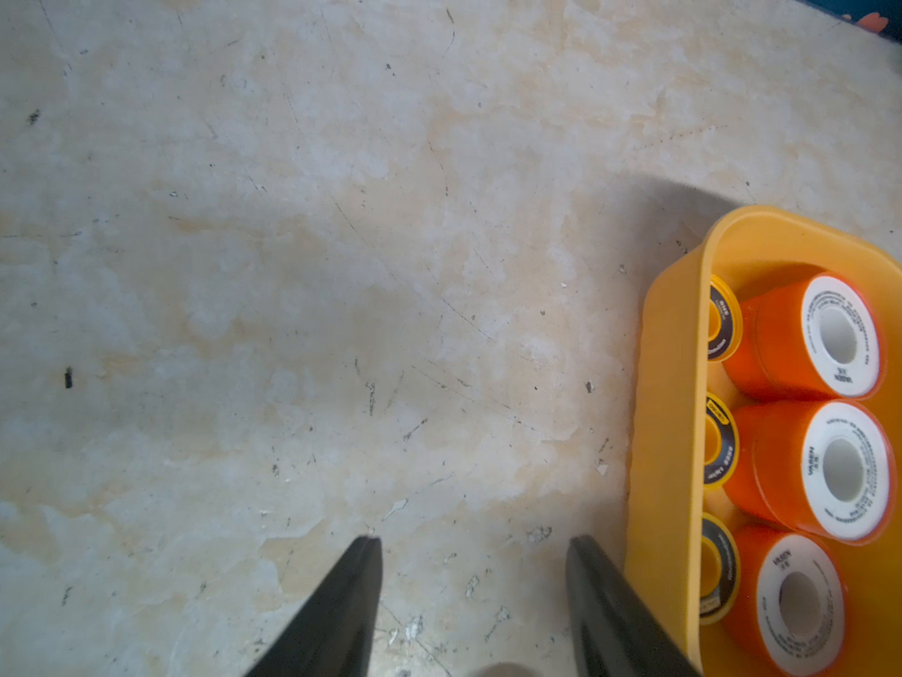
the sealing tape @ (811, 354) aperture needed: 77 mm
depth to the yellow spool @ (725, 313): 238 mm
